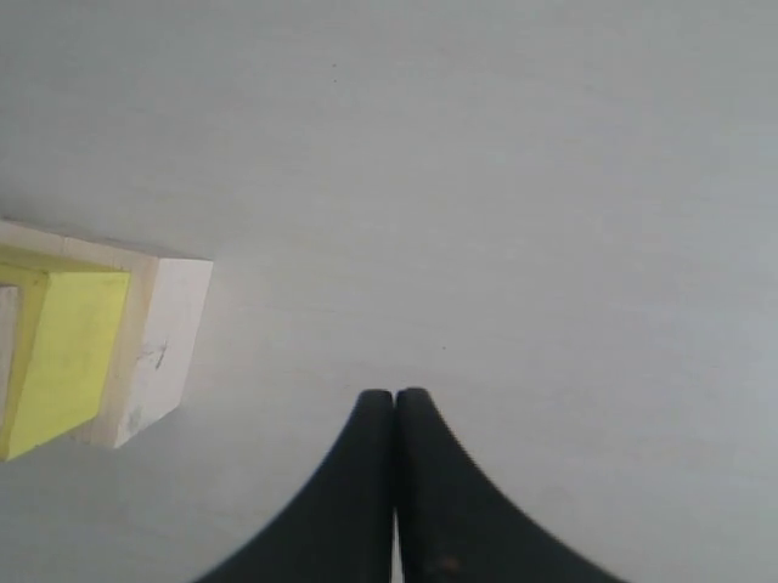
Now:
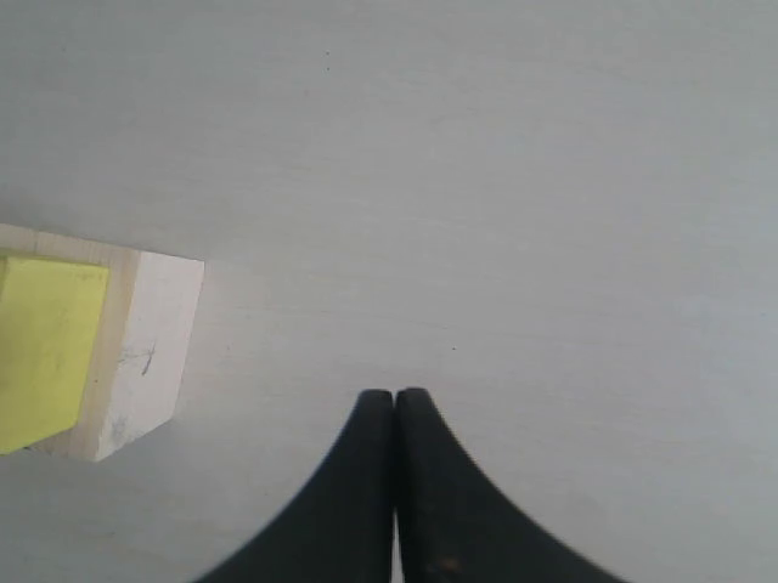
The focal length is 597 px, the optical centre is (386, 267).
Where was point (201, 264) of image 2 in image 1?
[210, 263]
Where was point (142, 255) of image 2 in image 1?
[161, 261]
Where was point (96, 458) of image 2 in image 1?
[115, 445]
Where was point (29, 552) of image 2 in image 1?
[43, 527]
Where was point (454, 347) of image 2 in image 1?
[443, 348]
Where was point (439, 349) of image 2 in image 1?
[430, 349]
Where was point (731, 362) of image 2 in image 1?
[698, 369]
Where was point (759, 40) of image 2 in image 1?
[739, 69]
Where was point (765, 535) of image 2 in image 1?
[722, 527]
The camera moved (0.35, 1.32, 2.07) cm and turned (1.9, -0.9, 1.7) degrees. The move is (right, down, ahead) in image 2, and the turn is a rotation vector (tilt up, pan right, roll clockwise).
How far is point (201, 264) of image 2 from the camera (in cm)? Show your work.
Match in image 1: (210, 263)
Lens distortion: small
With the camera's turn undone = (210, 263) rotated by (-1.9, 0.9, -1.7) degrees = (220, 288)
Parallax in y = 288 - 264 = 24 px
Pixels from centre = 288 - 267 = 21 px
Depth = (focal length * move down - pixels from centre * move ahead) / parallax = (597 * 1.32 - 21 * 2.07) / 24 = (788.04 - 43.47) / 24 = 744.57 / 24 = 31.0 cm
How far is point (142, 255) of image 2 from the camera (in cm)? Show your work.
Match in image 1: (161, 261)
Lens distortion: small
With the camera's turn undone = (161, 261) rotated by (-1.9, 0.9, -1.7) degrees = (172, 287)
Parallax in y = 287 - 255 = 32 px
Pixels from centre = 287 - 267 = 20 px
Depth = (focal length * move down - pixels from centre * move ahead) / parallax = (597 * 1.32 - 20 * 2.07) / 32 = (788.04 - 41.4) / 32 = 746.64 / 32 = 23.3 cm
